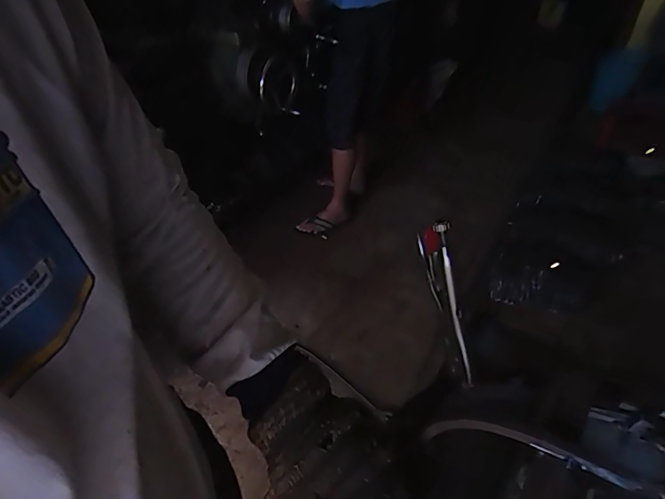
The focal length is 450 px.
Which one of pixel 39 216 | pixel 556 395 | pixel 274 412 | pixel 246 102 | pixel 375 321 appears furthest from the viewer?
pixel 375 321

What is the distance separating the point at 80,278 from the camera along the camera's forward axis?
21.9 centimetres

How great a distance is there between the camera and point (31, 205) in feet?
0.627

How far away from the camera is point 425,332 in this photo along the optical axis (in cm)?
160.4

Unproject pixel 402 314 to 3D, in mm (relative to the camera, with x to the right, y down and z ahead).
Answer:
(263, 242, 1692)

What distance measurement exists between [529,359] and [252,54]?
1.207 metres

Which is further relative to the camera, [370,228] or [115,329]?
[370,228]

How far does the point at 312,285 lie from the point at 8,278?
5.689 ft

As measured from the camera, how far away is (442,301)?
1.418 ft

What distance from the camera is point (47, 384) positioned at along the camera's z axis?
209 millimetres

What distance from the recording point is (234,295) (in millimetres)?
375

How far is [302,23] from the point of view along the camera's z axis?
4.439ft

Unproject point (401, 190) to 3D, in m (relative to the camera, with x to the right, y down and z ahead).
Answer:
(0.277, -0.235, 1.815)

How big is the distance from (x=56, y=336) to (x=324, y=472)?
0.706 feet

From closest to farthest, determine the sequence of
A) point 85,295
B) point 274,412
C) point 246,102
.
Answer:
point 85,295 → point 274,412 → point 246,102

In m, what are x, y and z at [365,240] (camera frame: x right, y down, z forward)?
(0.139, -0.038, 1.885)

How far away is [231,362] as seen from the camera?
369 millimetres

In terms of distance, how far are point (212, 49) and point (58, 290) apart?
1.524 m

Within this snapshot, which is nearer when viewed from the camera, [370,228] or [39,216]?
[39,216]

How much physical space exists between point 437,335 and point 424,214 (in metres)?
0.474

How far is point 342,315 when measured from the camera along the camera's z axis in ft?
5.997

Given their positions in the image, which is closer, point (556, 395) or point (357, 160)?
point (556, 395)

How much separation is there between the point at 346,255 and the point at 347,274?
3.15 inches
